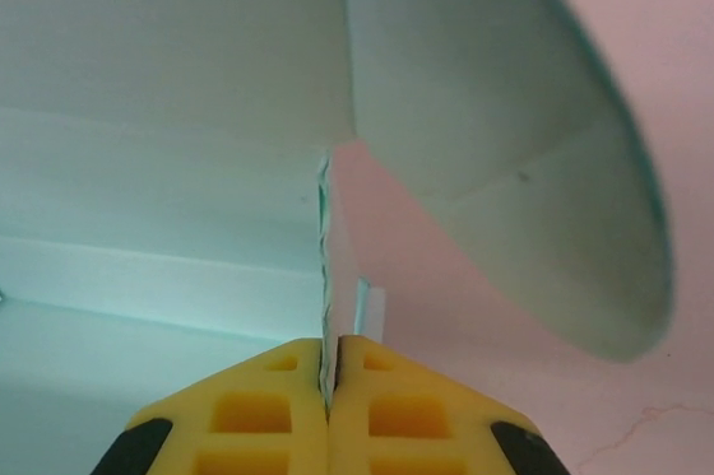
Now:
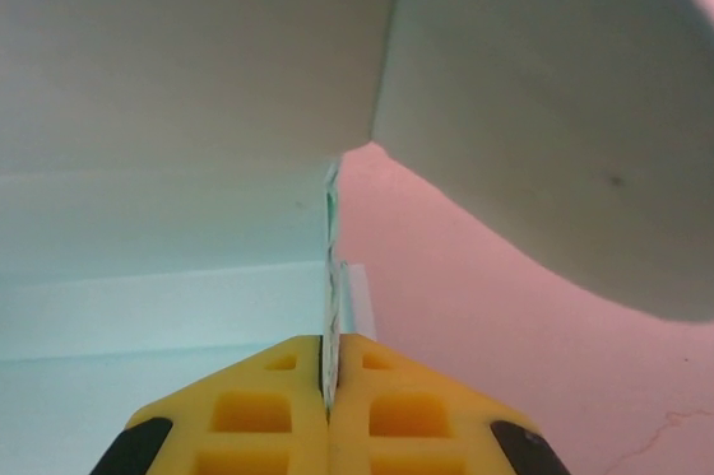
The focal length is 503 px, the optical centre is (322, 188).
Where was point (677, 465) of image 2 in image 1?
[653, 461]
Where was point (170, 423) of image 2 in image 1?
on the gripper
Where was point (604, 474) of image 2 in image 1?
[582, 470]
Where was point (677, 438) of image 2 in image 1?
[656, 436]
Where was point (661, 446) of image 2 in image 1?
[638, 443]
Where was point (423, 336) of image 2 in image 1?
[409, 339]
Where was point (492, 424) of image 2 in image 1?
on the gripper
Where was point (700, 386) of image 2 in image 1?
[684, 385]
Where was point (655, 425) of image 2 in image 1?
[635, 424]
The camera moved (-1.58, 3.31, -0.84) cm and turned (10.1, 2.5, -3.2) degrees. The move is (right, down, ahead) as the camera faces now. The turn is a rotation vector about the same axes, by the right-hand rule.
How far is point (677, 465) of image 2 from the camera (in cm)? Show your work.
In image 1: (653, 461)
Lens distortion: small
With the camera's turn undone = (653, 461) rotated by (-10.1, -2.5, 3.2) degrees = (642, 599)
Shift in y = 599 − 465 = 134 px
Pixels from centre = 599 − 188 = 411 px
Depth = (focal length × move down − pixels from centre × move ahead) ÷ shift = (503 × 3.31 − 411 × (-0.84)) ÷ 134 = (1664.93 − (-345.24)) ÷ 134 = 2010.17 ÷ 134 = 15.0 cm
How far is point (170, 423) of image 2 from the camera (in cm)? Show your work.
In image 1: it moves with the camera, so can't triangulate
Depth ≈ 6.3 cm
